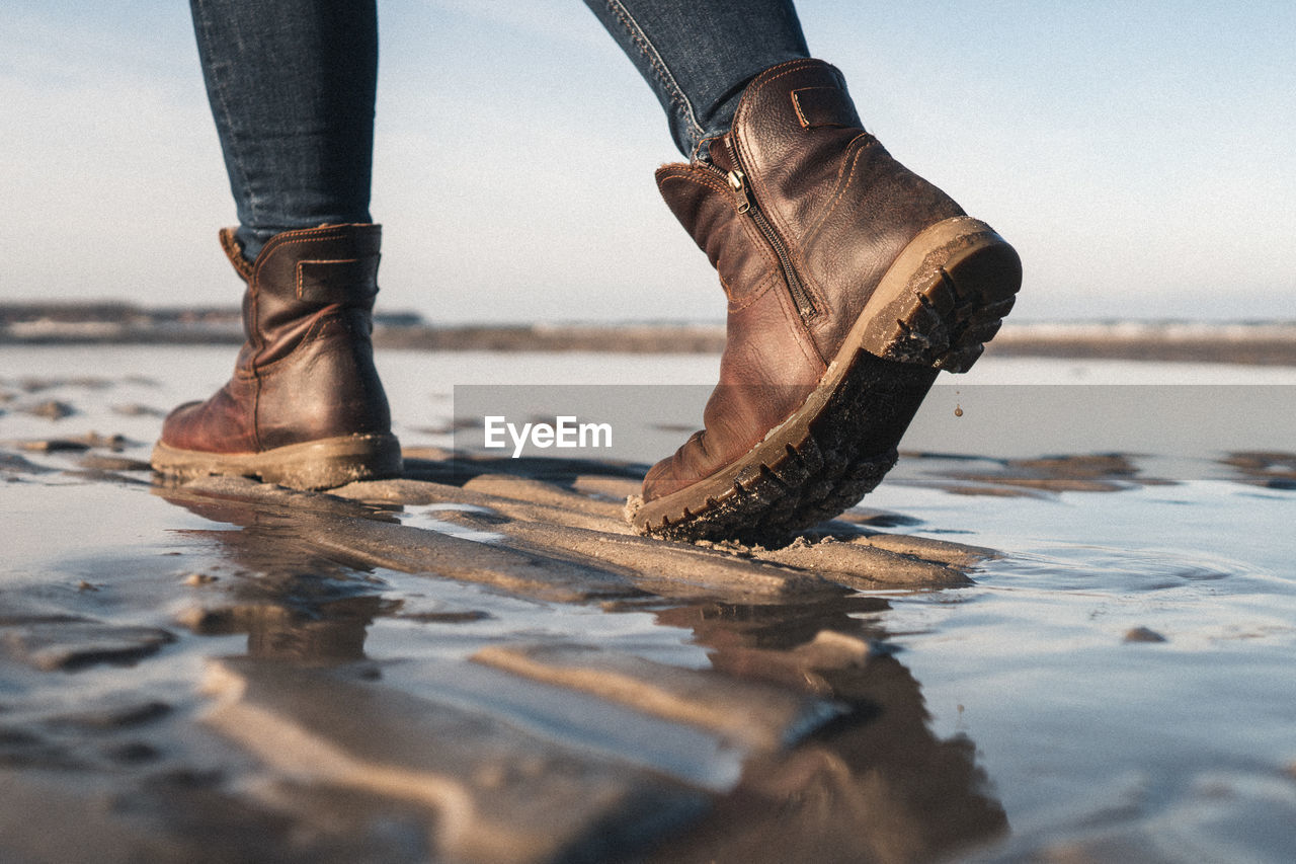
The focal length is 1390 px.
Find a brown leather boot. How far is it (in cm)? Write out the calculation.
Pixel: (815, 309)
Edge pixels: (761, 539), (838, 72)
Size in the image = √((838 - 761)² + (539 - 72)²) = 473 px
True size ≈ 27.9 cm
Distance = focal length × true size / size in the image = 1390 × 27.9 / 473 = 82.0 cm
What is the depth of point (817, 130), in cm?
82.1
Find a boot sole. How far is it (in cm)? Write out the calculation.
Pixel: (856, 396)
Edge pixels: (657, 536), (1007, 244)
Size in the image = √((1007 - 657)² + (536 - 244)²) = 456 px
True size ≈ 26.1 cm
Distance = focal length × true size / size in the image = 1390 × 26.1 / 456 = 79.6 cm
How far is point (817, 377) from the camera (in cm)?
81.4
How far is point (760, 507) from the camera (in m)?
0.829
